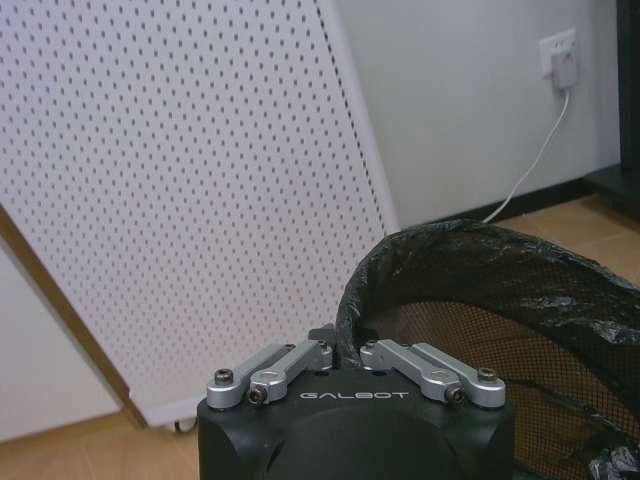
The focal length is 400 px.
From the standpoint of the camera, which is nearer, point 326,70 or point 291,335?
point 326,70

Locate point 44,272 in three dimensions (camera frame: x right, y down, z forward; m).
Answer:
(-0.486, 0.047, 0.691)

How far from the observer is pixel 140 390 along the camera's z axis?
74.3 cm

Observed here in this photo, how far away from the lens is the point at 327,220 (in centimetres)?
60.2

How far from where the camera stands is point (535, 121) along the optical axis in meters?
1.03

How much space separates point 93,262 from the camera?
63.2 cm

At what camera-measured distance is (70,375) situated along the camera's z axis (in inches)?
30.39

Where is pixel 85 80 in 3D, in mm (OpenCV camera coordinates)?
(-312, -220, 520)

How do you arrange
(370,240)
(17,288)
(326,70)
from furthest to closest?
(17,288) → (370,240) → (326,70)

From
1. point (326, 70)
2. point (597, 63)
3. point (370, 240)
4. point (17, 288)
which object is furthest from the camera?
point (597, 63)

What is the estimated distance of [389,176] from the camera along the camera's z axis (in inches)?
43.61

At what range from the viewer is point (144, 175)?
57.4cm

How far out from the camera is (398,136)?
1.06m

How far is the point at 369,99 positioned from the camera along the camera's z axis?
40.31 inches

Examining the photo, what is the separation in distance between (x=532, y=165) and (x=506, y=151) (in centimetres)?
8.5

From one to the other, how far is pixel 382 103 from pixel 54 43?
738 mm

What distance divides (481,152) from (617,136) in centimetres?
35.5

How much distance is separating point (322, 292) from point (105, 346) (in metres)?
0.40

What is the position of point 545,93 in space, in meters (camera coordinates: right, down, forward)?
(0.579, -0.392, 1.005)

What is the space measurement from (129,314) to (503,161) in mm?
989

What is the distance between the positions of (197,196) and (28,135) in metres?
0.24

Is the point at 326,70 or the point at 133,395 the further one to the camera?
the point at 133,395
